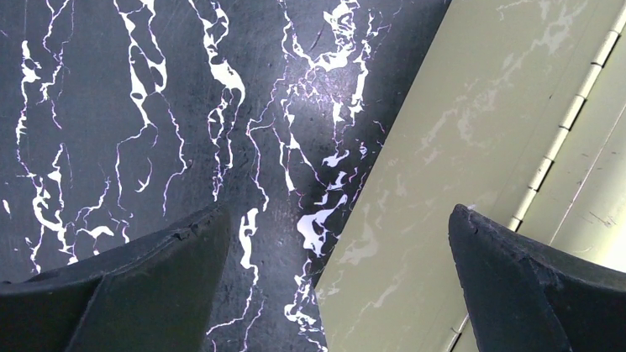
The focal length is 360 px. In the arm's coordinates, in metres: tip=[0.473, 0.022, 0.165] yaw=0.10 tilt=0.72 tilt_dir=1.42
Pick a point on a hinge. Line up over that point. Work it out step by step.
Hinge: pixel (597, 63)
Where the gripper would land: (303, 155)
Gap right in the image ≈ 0.087 m
Gap up in the image ≈ 0.058 m
Image right, in the arm's axes = (cos(yaw), sin(yaw)) = (cos(0.10), sin(0.10)) = (0.995, 0.100)
Image up, in the arm's axes = (-sin(yaw), cos(yaw)) = (-0.100, 0.995)
Move = gap right × image right + gap up × image up = 0.087 × (0.995, 0.100) + 0.058 × (-0.100, 0.995) = (0.081, 0.066) m
New position = tip + move = (0.473, 0.022) + (0.081, 0.066) = (0.554, 0.088) m
Distance to move = √(0.081² + 0.066²) = 0.104 m
Lined up to begin with (within 0.02 m)? 0.104 ≥ 0.02, so no
